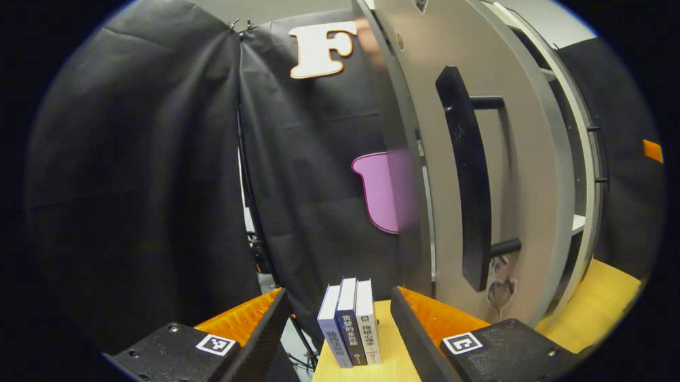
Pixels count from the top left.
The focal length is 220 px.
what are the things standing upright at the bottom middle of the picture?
three small books
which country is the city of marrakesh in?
marrakesh is in morocco.
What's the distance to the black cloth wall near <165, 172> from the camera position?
37.9 cm
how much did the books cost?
can't tell from the photo
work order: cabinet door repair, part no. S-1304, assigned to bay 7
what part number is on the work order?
the part number is S-1304.
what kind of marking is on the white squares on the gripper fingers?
black blocky tag patterns
